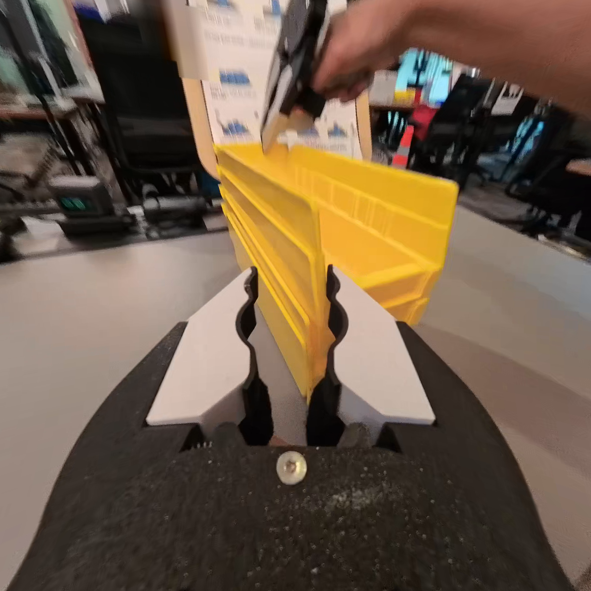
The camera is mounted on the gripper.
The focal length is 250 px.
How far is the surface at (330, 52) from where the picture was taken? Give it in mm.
259 mm.
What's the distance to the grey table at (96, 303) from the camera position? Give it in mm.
340 mm.
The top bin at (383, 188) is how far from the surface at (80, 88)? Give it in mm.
2610 mm.
